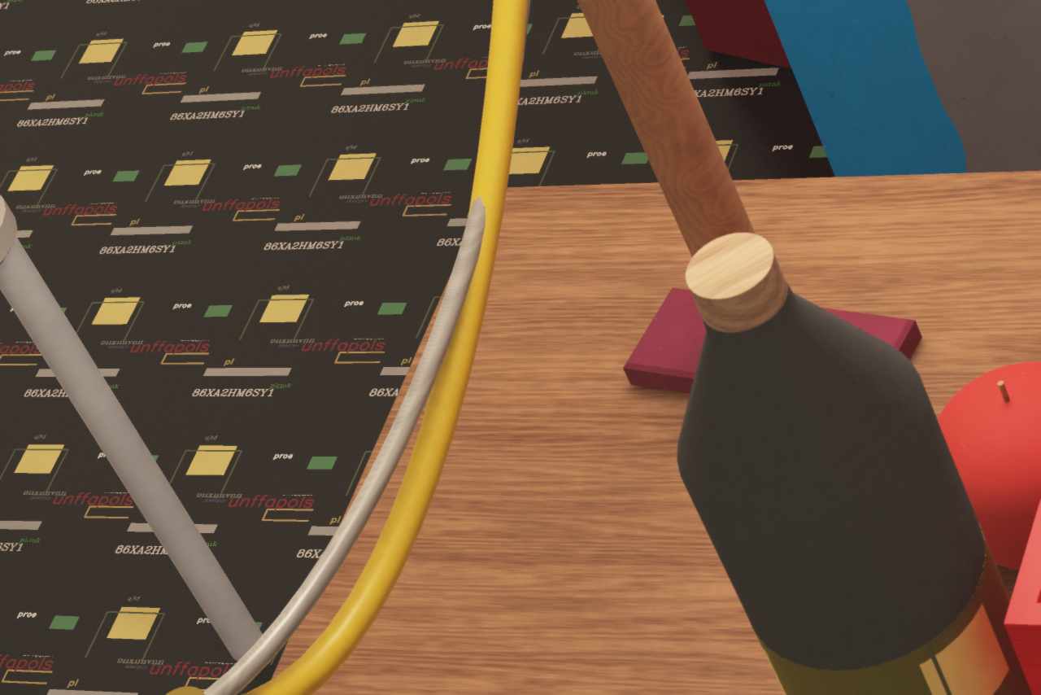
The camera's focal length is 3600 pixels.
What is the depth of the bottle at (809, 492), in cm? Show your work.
Actual size ≈ 8.6 cm
Edges: (708, 533), (944, 438)
Size in the image = √((944 - 708)² + (533 - 438)²) = 254 px
Depth = focal length · actual size / size in the image = 3600 · 8.6 / 254 = 121.9 cm
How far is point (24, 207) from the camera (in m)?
3.187
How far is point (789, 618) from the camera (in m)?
1.232
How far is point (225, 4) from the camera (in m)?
3.297
